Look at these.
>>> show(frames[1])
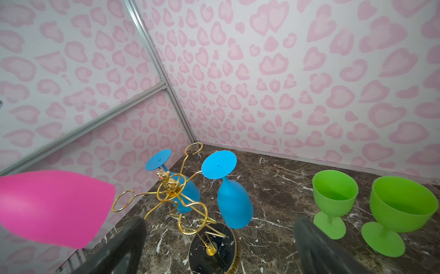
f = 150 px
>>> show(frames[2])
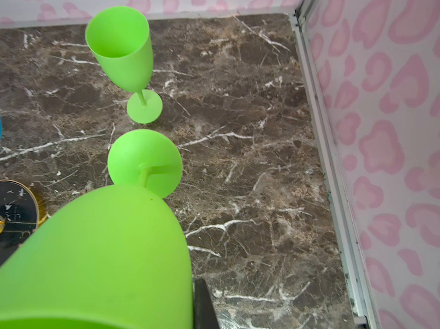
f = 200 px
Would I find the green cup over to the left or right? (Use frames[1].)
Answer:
right
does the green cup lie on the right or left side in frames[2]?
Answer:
left
